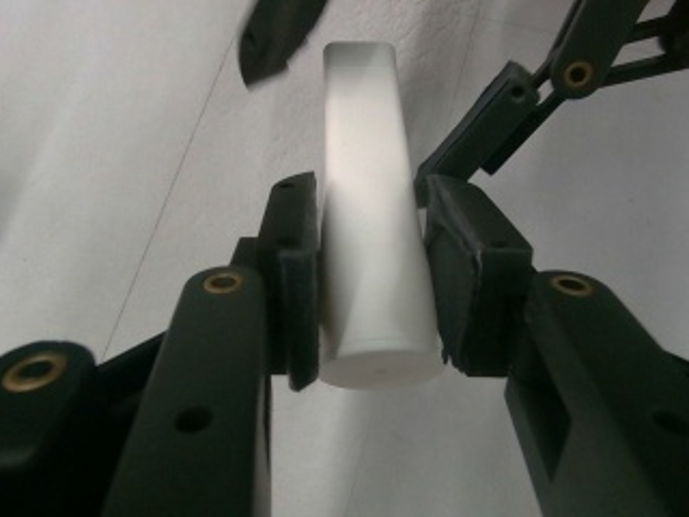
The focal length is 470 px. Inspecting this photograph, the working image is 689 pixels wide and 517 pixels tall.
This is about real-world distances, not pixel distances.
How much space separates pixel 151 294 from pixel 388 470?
0.322 feet

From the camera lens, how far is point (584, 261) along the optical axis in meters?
0.158

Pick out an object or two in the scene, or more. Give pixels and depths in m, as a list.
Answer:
- white tube (371,235): 0.086 m

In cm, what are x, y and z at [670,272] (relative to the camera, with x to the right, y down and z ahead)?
(10.9, 0.5, 15.6)

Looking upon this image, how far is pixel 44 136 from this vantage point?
0.180 m

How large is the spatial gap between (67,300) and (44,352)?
0.380ft

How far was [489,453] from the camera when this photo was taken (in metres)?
0.144

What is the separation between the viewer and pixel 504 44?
0.182 meters

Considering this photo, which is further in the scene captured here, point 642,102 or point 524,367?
point 642,102

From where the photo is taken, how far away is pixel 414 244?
8.8cm

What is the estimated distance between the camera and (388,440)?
14.6cm

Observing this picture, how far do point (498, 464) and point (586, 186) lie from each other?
0.325 feet

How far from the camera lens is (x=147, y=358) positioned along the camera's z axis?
7.2 centimetres

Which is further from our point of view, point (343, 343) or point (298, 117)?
point (298, 117)

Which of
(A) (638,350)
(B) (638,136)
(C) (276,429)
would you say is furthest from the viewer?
(B) (638,136)

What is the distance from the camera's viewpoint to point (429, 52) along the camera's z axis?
0.599 feet

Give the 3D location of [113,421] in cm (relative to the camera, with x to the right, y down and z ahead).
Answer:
(-3.2, 2.3, 6.4)

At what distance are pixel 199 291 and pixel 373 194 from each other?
1.47 inches
